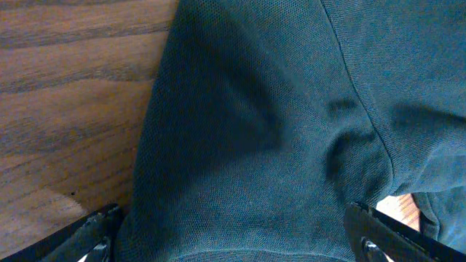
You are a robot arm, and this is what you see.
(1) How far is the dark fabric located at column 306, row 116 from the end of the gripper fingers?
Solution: 68 mm.
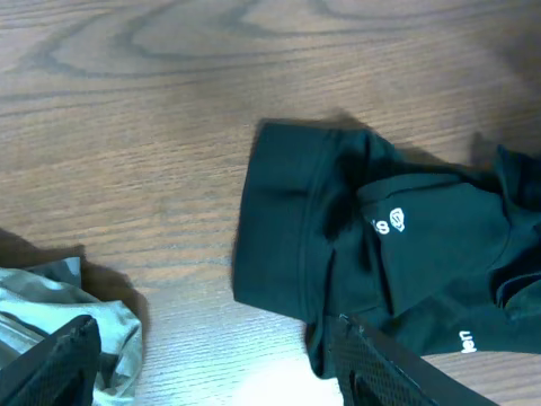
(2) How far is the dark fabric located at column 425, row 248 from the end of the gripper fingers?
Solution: 248 mm.
